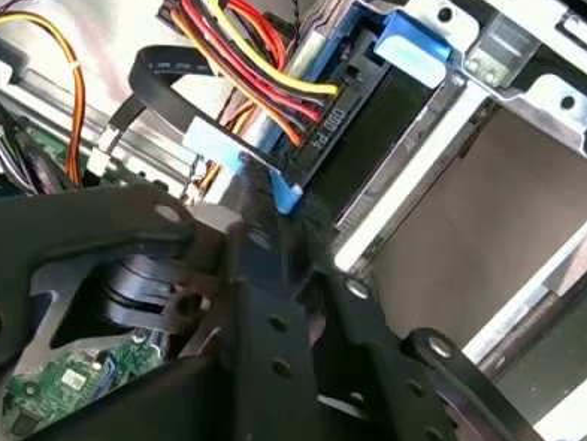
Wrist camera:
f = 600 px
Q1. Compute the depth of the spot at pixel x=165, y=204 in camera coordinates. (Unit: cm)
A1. Approximately 11.5 cm.

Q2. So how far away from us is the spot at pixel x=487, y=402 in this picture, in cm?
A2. Approximately 10.9 cm.

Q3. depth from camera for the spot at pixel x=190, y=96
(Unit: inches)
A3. Approximately 11.7 in.

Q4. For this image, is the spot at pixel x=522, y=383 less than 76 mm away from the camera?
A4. No.

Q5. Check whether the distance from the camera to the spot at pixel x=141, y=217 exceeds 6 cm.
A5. Yes.

